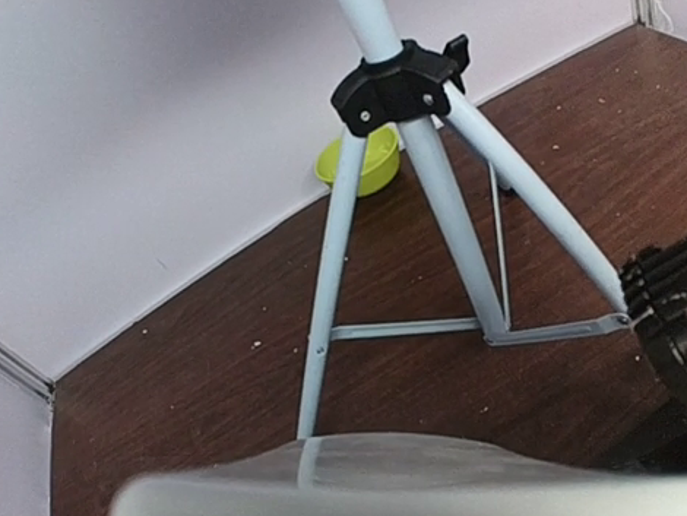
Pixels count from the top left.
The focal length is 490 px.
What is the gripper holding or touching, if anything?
The gripper doesn't appear to be holding anything in view.
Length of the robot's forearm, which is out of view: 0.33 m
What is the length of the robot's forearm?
0.33 m
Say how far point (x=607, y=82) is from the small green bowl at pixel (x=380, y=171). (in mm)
344
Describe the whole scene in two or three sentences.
A pale tripod-style stand with a black joint stands on a dark brown wood-look floor, with a yellow-green bowl behind it near a white wall. A black ridged object is at the right edge, and a whitish, partly see-through object is at the bottom of the view.
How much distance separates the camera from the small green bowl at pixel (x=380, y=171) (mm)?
580
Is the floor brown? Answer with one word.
Yes
